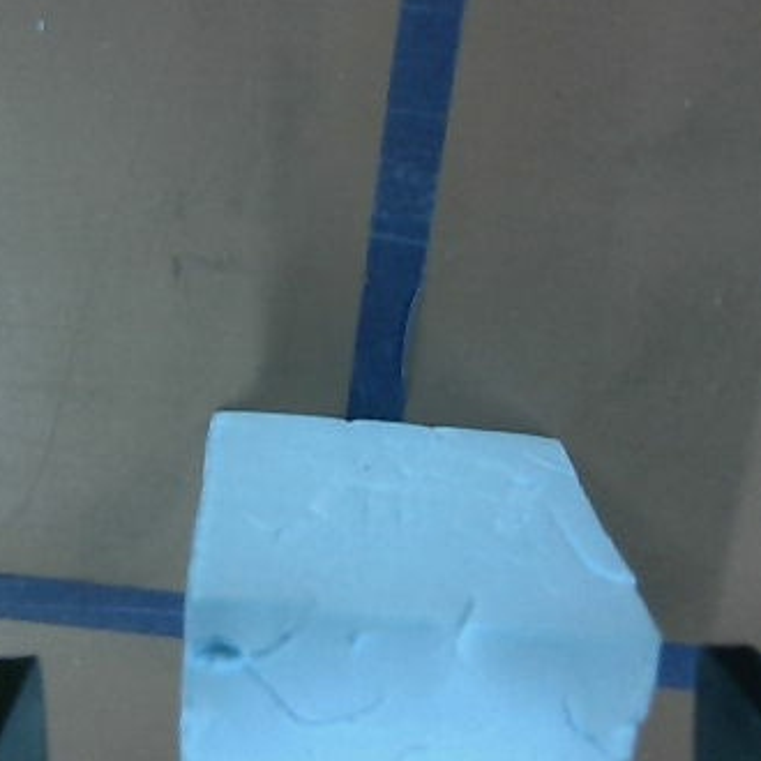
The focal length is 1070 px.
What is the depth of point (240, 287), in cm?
18.1
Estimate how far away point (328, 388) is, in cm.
18.6
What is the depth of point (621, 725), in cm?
13.5
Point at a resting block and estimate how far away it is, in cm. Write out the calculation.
Pixel: (425, 639)
Endpoints: (185, 625), (657, 646)
Apparent span = sqrt((657 - 185)^2 + (646 - 625)^2) = 472 px
Physical span ≈ 5.9 cm
Distance = focal length * physical span / apparent span = 1070 * 5.9 / 472 = 13.4 cm
